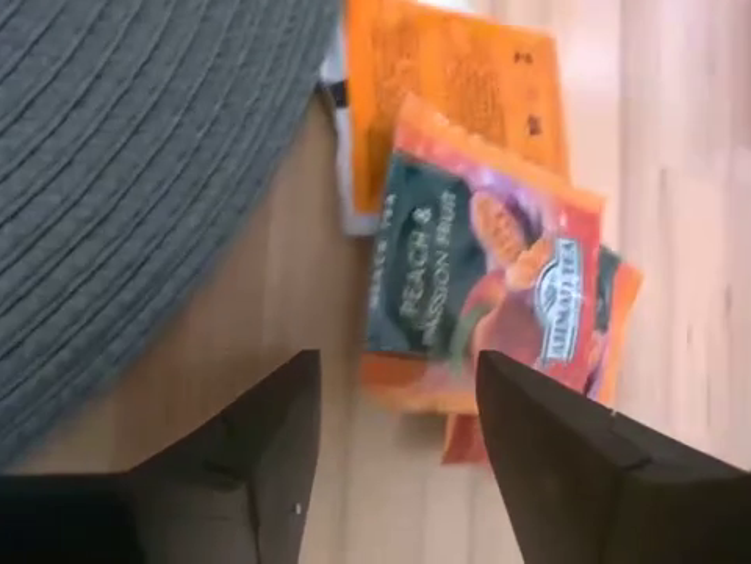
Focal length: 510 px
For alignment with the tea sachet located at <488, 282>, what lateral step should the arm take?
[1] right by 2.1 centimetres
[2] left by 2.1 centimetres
[1] right by 2.1 centimetres
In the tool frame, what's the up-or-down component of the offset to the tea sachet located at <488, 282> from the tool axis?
Up by 1.4 centimetres.
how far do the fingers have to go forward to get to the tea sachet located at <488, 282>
1.8 centimetres.
